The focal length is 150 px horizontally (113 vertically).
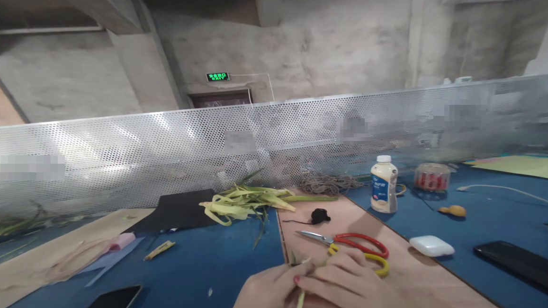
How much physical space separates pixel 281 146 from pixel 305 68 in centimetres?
238.7

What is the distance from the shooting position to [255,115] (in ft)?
1.983

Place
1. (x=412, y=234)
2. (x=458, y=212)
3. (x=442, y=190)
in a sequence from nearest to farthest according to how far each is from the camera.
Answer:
(x=412, y=234), (x=458, y=212), (x=442, y=190)

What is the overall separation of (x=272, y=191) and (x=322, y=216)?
23.5cm

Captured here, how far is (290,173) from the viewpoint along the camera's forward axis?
2.231 ft

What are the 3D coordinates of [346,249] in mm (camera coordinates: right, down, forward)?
(94, 166, 182)

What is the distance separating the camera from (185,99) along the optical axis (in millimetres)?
2298

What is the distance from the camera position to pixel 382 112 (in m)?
0.637

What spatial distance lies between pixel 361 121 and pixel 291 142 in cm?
32.6

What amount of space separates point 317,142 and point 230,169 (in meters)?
0.408

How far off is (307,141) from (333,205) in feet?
1.118

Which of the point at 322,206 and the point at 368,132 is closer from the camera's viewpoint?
the point at 322,206

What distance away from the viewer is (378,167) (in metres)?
0.399

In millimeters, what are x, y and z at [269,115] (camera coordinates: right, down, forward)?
(-18, -204, 606)

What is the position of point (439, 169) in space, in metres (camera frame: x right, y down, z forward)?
(0.565, 0.072, 0.489)

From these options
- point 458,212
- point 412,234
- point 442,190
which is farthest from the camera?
point 442,190

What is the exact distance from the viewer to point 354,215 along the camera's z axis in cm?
42.1

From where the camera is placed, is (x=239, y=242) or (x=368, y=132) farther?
(x=368, y=132)

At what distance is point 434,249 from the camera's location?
26.5 centimetres

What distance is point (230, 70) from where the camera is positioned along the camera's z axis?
2.265 metres

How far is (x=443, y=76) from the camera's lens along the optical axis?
2.118 meters

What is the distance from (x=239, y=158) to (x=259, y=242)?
40.4 centimetres

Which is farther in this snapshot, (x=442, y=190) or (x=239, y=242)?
(x=442, y=190)
